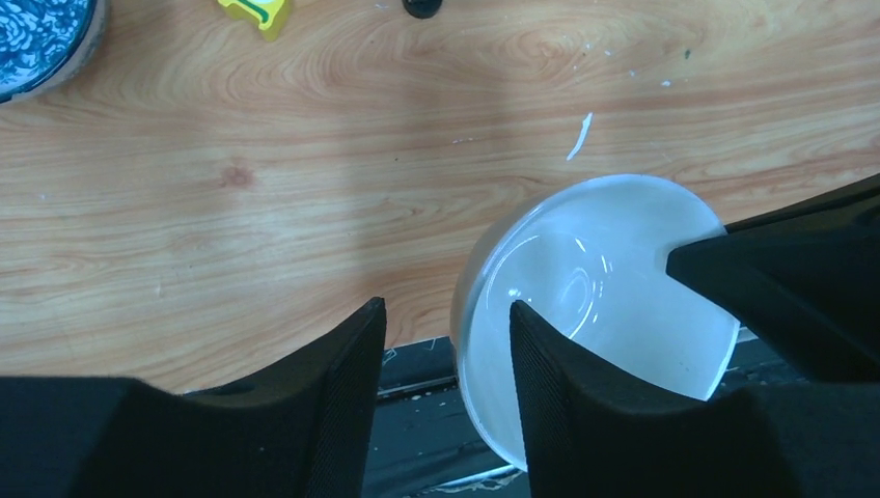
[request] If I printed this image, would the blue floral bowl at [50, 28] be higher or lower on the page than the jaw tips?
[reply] Higher.
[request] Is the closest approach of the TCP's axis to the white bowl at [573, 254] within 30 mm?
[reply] No.
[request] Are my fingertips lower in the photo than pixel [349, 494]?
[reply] No.
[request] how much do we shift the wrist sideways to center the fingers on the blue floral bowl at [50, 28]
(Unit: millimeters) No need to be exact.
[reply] Left by 191 mm.
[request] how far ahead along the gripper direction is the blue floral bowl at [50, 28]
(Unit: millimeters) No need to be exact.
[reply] 132 mm.
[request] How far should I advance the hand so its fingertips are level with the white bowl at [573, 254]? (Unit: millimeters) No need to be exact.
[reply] 49 mm.
